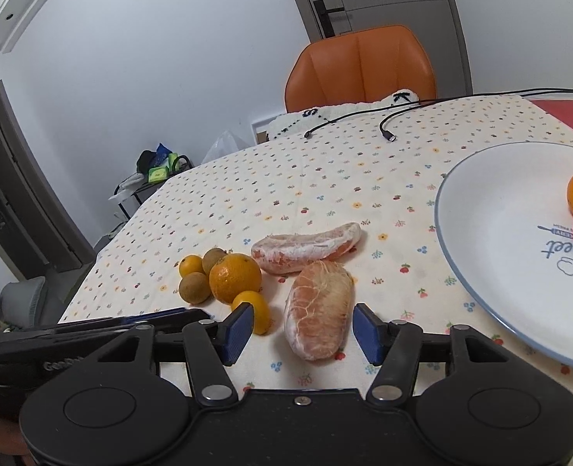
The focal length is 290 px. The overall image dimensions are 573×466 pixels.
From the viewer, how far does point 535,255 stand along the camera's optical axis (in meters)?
0.14

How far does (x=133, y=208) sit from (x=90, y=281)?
197.6cm

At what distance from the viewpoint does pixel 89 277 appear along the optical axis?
0.35 m

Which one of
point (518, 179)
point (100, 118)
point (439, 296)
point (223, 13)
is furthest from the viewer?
point (100, 118)

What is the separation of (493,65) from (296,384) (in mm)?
1571

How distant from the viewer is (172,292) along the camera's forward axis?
25.1 centimetres

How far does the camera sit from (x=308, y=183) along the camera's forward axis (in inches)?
12.72

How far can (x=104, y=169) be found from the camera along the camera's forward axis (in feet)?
6.51

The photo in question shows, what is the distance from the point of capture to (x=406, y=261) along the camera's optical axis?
18.4 cm

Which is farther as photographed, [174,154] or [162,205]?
[174,154]

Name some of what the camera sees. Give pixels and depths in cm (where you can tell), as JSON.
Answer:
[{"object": "charging cable", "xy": [387, 136]}, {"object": "cluttered little rack", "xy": [154, 173], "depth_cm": 170.9}, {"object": "peeled pomelo segment", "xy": [319, 309], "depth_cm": 16.0}]

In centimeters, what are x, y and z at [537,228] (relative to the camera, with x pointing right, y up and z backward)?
(17.6, 0.4, -14.7)

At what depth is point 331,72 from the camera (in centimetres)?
79.7

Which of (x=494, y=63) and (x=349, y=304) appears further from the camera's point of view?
(x=494, y=63)

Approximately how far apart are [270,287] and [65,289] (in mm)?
2932

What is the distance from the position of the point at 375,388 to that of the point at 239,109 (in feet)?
5.87

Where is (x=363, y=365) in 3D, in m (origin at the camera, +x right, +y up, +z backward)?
(0.040, -0.070, -0.139)

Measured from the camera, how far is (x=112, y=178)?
80.00 inches
